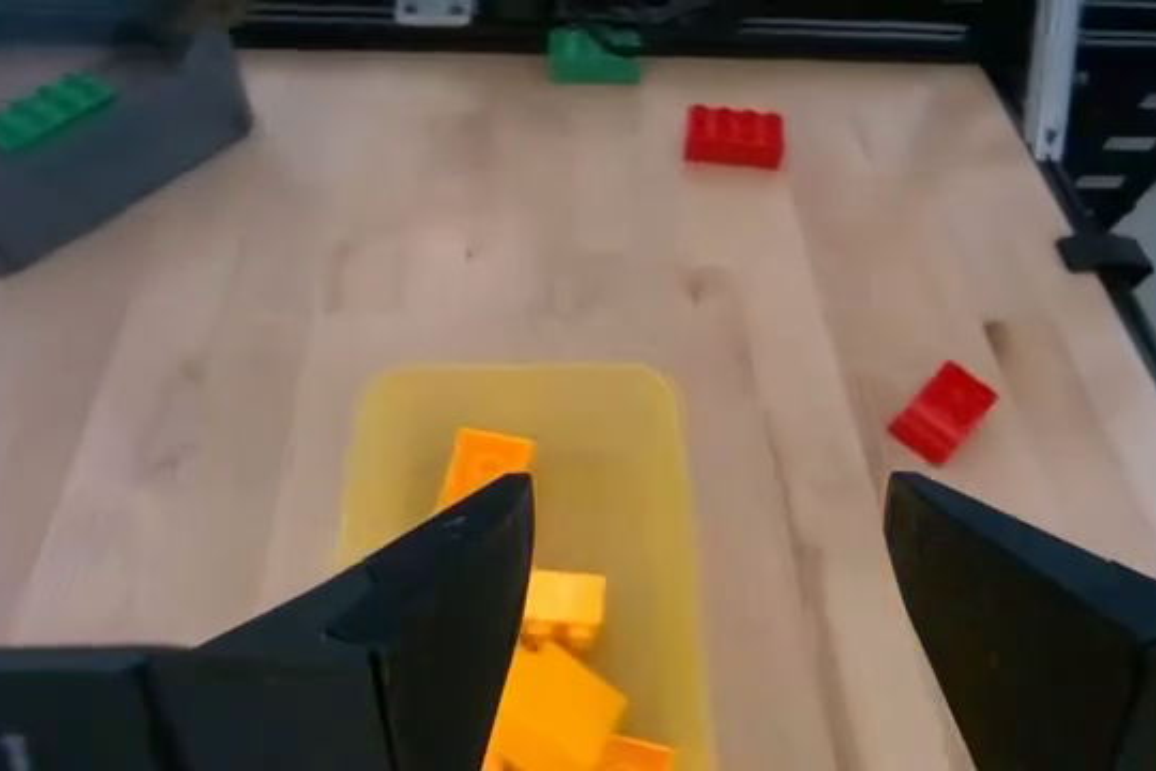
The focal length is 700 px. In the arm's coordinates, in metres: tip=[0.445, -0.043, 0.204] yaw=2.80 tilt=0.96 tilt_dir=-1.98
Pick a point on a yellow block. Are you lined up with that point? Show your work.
Yellow block: pixel (561, 707)
Spot straight below the gripper: (625, 730)
Error right in the picture ≈ -0.025 m
Error up in the picture ≈ 0.001 m
Picture right, in the arm's axes = (cos(yaw), sin(yaw)) = (cos(2.80), sin(2.80)) = (-0.942, 0.335)
Picture up, in the arm's axes = (-sin(yaw), cos(yaw)) = (-0.335, -0.942)
Move = error right × picture right + error up × picture up = -0.025 × (-0.942, 0.335) + 0.001 × (-0.335, -0.942) = (0.023, -0.009) m
Goal = tip + move = (0.445, -0.043) + (0.023, -0.009) = (0.468, -0.052) m
Distance to move = √(0.023² + (-0.009)²) = 0.025 m
Lined up (within 0.02 m)? 0.025 ≥ 0.02, so no
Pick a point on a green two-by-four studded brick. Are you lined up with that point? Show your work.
Green two-by-four studded brick: pixel (37, 116)
Spot straight below the gripper: (625, 730)
Error right in the picture ≈ -0.300 m
Error up in the picture ≈ 0.261 m
Picture right, in the arm's axes = (cos(yaw), sin(yaw)) = (cos(2.80), sin(2.80)) = (-0.942, 0.335)
Picture up, in the arm's axes = (-sin(yaw), cos(yaw)) = (-0.335, -0.942)
Move = error right × picture right + error up × picture up = -0.300 × (-0.942, 0.335) + 0.261 × (-0.335, -0.942) = (0.195, -0.346) m
Goal = tip + move = (0.445, -0.043) + (0.195, -0.346) = (0.640, -0.389) m
Distance to move = √(0.195² + (-0.346)²) = 0.397 m
Lined up (within 0.02 m)? 0.397 ≥ 0.02, so no
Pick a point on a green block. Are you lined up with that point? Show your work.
Green block: pixel (585, 63)
Spot straight below the gripper: (625, 730)
Error right in the picture ≈ -0.035 m
Error up in the picture ≈ 0.402 m
Picture right, in the arm's axes = (cos(yaw), sin(yaw)) = (cos(2.80), sin(2.80)) = (-0.942, 0.335)
Picture up, in the arm's axes = (-sin(yaw), cos(yaw)) = (-0.335, -0.942)
Move = error right × picture right + error up × picture up = -0.035 × (-0.942, 0.335) + 0.402 × (-0.335, -0.942) = (-0.102, -0.390) m
Goal = tip + move = (0.445, -0.043) + (-0.102, -0.390) = (0.343, -0.433) m
Distance to move = √((-0.102)² + (-0.390)²) = 0.403 m
Lined up (within 0.02 m)? 0.403 ≥ 0.02, so no
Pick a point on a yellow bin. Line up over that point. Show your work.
Yellow bin: pixel (594, 410)
Spot straight below the gripper: (625, 730)
Error right in the picture ≈ -0.018 m
Error up in the picture ≈ 0.121 m
Picture right, in the arm's axes = (cos(yaw), sin(yaw)) = (cos(2.80), sin(2.80)) = (-0.942, 0.335)
Picture up, in the arm's axes = (-sin(yaw), cos(yaw)) = (-0.335, -0.942)
Move = error right × picture right + error up × picture up = -0.018 × (-0.942, 0.335) + 0.121 × (-0.335, -0.942) = (-0.024, -0.120) m
Goal = tip + move = (0.445, -0.043) + (-0.024, -0.120) = (0.421, -0.163) m
Distance to move = √((-0.024)² + (-0.120)²) = 0.122 m
Lined up before the move (within 0.02 m)? 0.122 ≥ 0.02, so no
